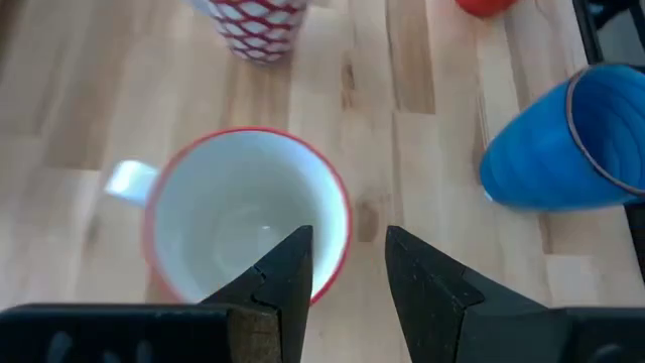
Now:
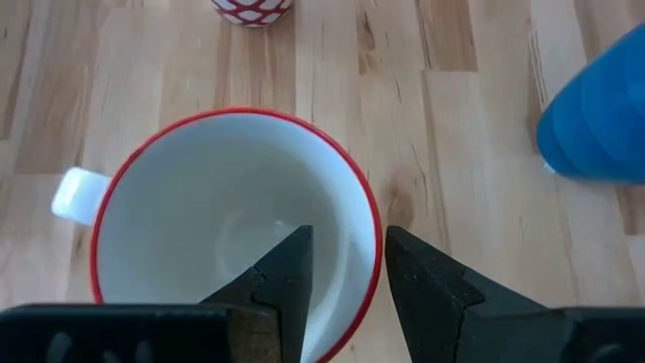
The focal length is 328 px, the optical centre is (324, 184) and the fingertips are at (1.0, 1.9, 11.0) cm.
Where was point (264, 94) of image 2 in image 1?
[262, 119]
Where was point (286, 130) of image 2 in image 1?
[289, 147]
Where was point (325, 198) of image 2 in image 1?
[310, 205]
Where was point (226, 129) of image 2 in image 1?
[246, 145]
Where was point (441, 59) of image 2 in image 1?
[408, 103]
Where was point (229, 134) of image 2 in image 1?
[247, 149]
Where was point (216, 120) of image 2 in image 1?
[237, 136]
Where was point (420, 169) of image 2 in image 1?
[386, 190]
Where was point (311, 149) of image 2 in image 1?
[306, 163]
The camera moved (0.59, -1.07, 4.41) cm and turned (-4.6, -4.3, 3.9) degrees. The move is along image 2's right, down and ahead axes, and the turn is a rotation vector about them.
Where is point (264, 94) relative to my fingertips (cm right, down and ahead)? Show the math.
In image 1: (262, 119)
Lens distortion: small
Corrected for the turn = (262, 119) rotated by (4.6, 4.3, -3.9) degrees = (281, 96)
Parallax in x = 281 − 264 = 17 px
Pixels from centre = 281 − 324 = -43 px
Depth = (focal length × move right − pixels from centre × move ahead) / parallax = (328 × 0.59 − (-43) × 4.41) / 17 = (193.52 − (-189.63)) / 17 = 383.15 / 17 = 22.5 cm
Right of the camera = (x − centre x) × depth / focal length = (264 − 324) × 22.5 / 328 = -4.1 cm
Down from the camera = (y − centre y) × depth / focal length = (94 − 184) × 22.5 / 328 = -6.2 cm
Offset = (right, down, depth) − fingertips = (-4.1, -6.2, 22.5) − (1.0, 1.9, 11.0) = (-5.1, -8.1, 11.5) cm
Is that point where the fingertips would close? no
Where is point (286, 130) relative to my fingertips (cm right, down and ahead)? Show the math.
In image 1: (289, 147)
Lens distortion: small
Corrected for the turn = (289, 147) rotated by (4.6, 4.3, -3.9) degrees = (310, 122)
Parallax in x = 310 − 286 = 24 px
Pixels from centre = 310 − 324 = -14 px
Depth = (focal length × move right − pixels from centre × move ahead) / parallax = (328 × 0.59 − (-14) × 4.41) / 24 = (193.52 − (-61.74)) / 24 = 255.26 / 24 = 10.6 cm
Right of the camera = (x − centre x) × depth / focal length = (286 − 324) × 10.6 / 328 = -1.2 cm
Down from the camera = (y − centre y) × depth / focal length = (130 − 184) × 10.6 / 328 = -1.7 cm
Offset = (right, down, depth) − fingertips = (-1.2, -1.7, 10.6) − (1.0, 1.9, 11.0) = (-2.2, -3.6, -0.4) cm
Is that point where the fingertips would close? no
